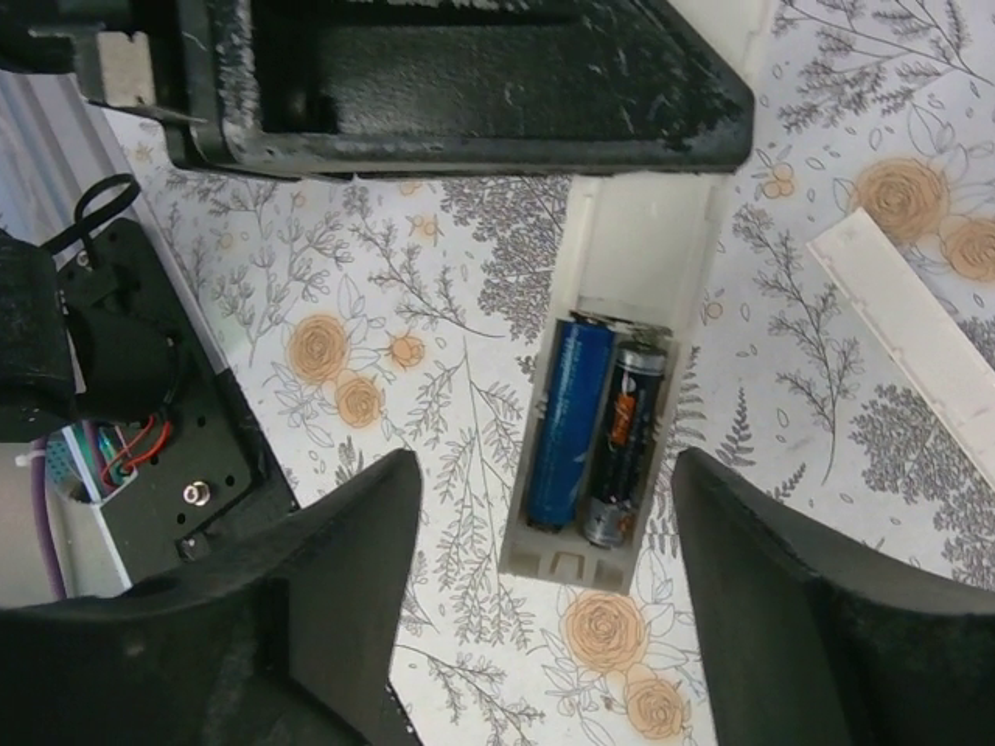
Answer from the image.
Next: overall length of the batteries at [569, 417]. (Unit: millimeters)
43 millimeters.

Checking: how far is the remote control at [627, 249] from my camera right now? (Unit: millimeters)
126 millimeters.

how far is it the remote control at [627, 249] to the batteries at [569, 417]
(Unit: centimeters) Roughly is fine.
3 centimeters.

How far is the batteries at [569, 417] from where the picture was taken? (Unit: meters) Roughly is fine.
0.13 meters.

